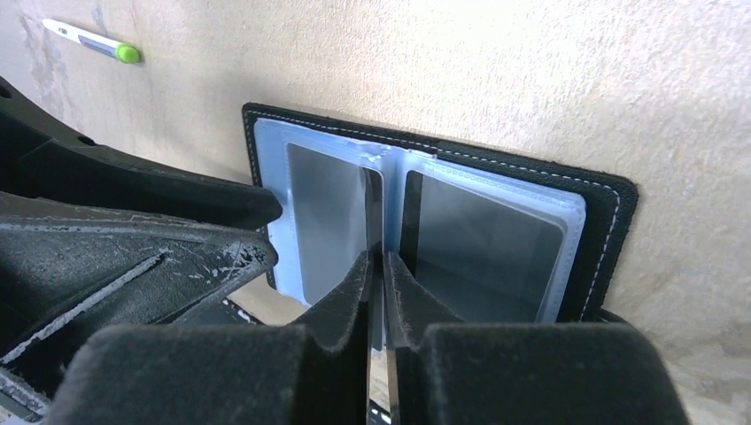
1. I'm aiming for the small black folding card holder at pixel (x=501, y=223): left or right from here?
right
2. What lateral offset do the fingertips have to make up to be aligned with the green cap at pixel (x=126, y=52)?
left by 14.6 centimeters
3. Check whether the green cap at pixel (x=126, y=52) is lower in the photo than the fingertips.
no
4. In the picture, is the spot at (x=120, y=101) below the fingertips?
no
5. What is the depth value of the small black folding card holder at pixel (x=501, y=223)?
12.1 centimeters
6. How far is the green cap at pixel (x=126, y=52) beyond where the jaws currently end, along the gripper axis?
12.9 centimeters
